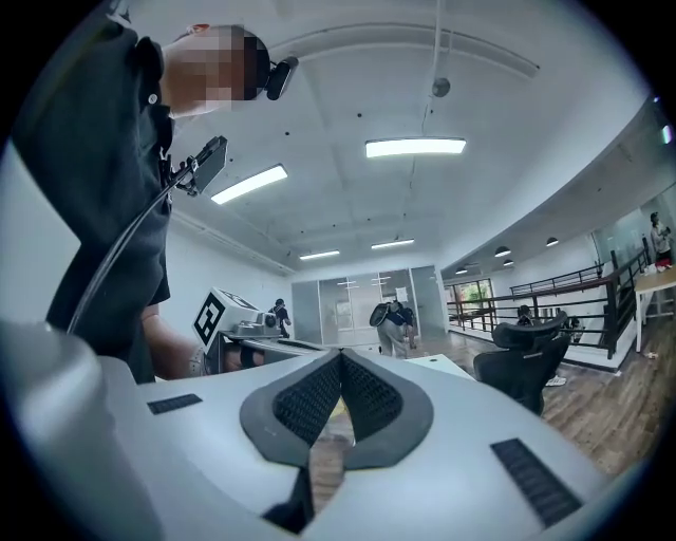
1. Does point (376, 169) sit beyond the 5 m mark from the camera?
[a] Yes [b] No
b
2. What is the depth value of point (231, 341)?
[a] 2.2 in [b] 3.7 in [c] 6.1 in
c
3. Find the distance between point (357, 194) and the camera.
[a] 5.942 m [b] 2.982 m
b
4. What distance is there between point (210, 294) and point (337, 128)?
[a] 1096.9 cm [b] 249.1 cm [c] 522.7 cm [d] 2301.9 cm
b
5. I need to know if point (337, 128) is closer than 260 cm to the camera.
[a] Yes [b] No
a
